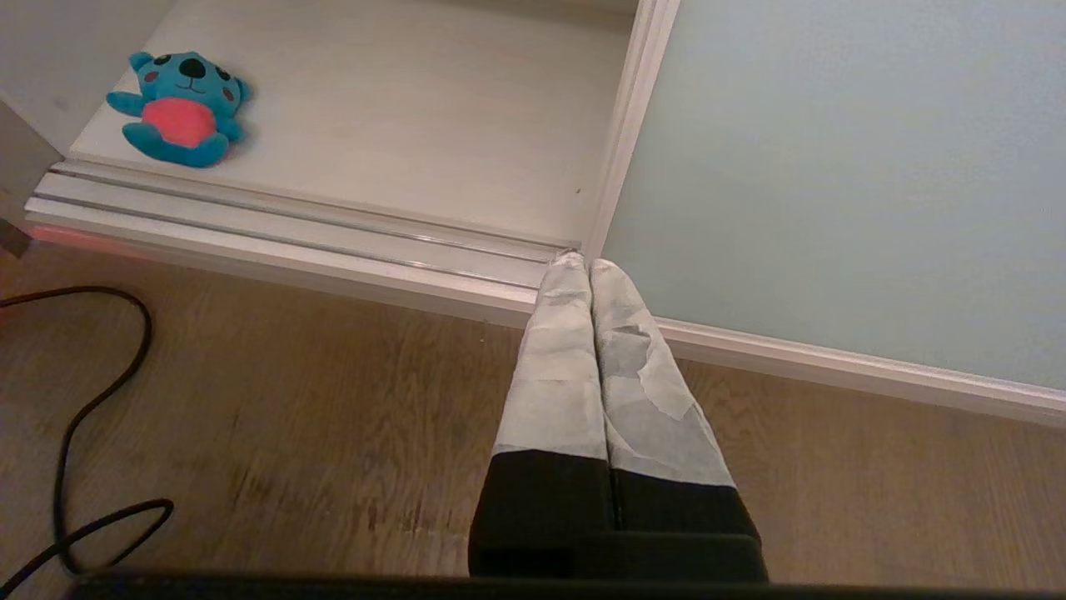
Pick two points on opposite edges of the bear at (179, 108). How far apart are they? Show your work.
Real span ≈ 15.6 cm
Endpoints: (150, 156), (208, 61)
Span in pixels = √((208 - 150)² + (156 - 61)²) = 111 px
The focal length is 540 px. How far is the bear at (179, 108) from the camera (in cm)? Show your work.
Depth = focal length · real span / span in pixels = 540 · 15.6 / 111 = 75.9 cm
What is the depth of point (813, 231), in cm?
49.1
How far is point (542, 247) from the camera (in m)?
0.741
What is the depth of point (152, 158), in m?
0.707
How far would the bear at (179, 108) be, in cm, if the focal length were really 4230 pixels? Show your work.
Depth = focal length · real span / span in pixels = 4230 · 15.6 / 111 = 594.5 cm
